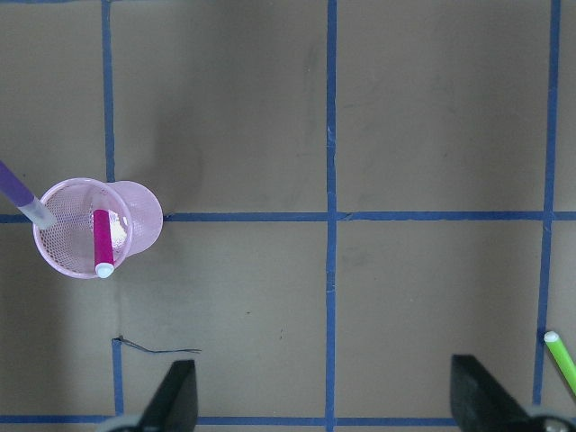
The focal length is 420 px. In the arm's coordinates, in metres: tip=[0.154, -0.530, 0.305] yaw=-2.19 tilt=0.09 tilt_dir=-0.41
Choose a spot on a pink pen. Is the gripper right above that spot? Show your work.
Pink pen: pixel (103, 238)
Going straight down, the gripper lands at: (307, 260)
Error right in the picture ≈ -0.190 m
Error up in the picture ≈ 0.035 m
Picture right, in the arm's axes = (cos(yaw), sin(yaw)) = (cos(-2.19), sin(-2.19)) = (-0.580, -0.814)
Picture up, in the arm's axes = (-sin(yaw), cos(yaw)) = (0.814, -0.580)
Move = error right · picture right + error up · picture up = -0.190 · (-0.580, -0.814) + 0.035 · (0.814, -0.580) = (0.139, 0.134) m
New position = tip + move = (0.154, -0.530) + (0.139, 0.134) = (0.293, -0.396) m
Length of the move = √(0.139² + 0.134²) = 0.193 m
Lined up (within 0.02 m)? 0.193 ≥ 0.02, so no
